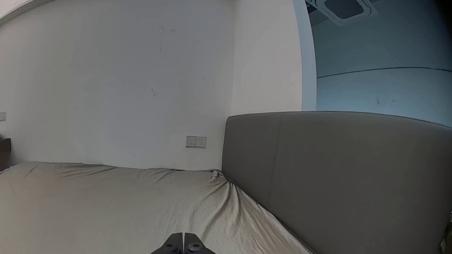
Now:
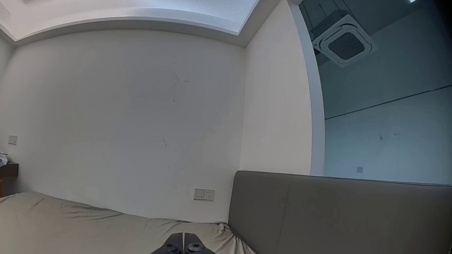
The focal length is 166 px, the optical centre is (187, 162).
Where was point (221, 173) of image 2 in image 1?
[212, 120]
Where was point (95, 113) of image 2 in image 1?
[81, 71]
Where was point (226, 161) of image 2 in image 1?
[217, 107]
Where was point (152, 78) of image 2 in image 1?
[137, 30]
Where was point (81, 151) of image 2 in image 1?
[69, 111]
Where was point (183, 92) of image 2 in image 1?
[170, 41]
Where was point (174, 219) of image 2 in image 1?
[167, 168]
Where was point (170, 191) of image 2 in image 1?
[162, 140]
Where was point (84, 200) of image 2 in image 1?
[77, 160]
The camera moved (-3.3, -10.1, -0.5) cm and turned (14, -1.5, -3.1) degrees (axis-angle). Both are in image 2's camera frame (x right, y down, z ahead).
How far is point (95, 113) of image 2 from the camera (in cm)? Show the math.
Same point in image 1: (81, 71)
Lens distortion: too large to triangulate
Depth by eye ≈ 132.5 cm
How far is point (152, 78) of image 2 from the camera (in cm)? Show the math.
Same point in image 1: (137, 30)
Lens distortion: too large to triangulate
Depth by eye ≈ 139.2 cm
